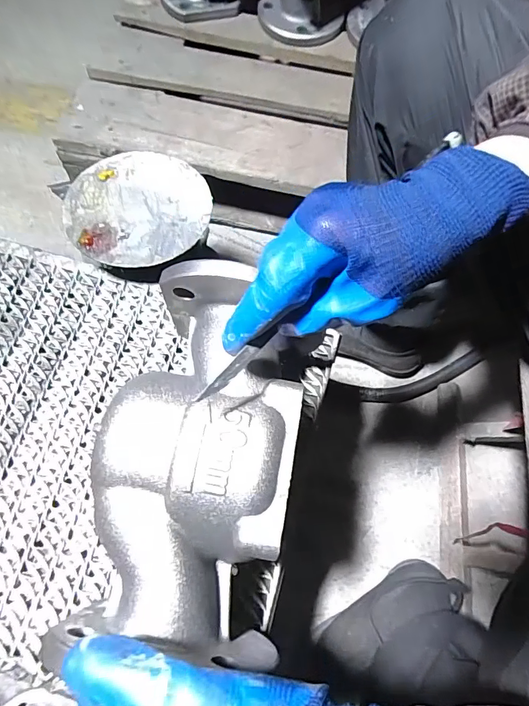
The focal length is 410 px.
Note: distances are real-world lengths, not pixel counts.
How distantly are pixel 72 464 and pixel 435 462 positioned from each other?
0.495 meters

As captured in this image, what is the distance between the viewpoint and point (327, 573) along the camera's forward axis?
1.814ft

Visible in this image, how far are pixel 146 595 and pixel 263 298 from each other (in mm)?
203

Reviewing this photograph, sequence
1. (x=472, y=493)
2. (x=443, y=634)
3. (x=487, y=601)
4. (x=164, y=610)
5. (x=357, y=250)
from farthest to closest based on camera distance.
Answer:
(x=472, y=493) > (x=487, y=601) > (x=443, y=634) > (x=164, y=610) > (x=357, y=250)

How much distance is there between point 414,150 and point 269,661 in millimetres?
398

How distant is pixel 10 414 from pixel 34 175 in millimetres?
557

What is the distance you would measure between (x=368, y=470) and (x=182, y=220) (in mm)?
433

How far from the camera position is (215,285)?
314 mm

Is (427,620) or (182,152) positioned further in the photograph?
(182,152)

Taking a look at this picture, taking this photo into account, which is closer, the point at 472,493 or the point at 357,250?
the point at 357,250

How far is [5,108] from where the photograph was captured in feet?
2.631

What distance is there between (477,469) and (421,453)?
8.8 cm

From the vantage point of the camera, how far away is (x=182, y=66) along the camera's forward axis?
71.8 cm

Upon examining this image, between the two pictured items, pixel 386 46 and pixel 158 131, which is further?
pixel 158 131

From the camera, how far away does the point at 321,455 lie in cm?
59.9

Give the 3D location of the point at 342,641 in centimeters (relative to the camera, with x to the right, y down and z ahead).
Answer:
(9.2, 34.2, 48.3)

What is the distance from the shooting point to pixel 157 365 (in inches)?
17.43

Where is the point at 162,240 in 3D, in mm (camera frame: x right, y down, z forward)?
(-113, -124, 451)

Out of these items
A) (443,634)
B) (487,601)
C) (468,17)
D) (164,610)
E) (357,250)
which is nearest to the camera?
(357,250)

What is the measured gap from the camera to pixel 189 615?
259mm

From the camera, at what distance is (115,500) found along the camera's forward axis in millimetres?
271

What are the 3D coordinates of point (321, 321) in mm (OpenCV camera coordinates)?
(34, -19, 242)

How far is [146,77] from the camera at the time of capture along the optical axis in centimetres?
68.7
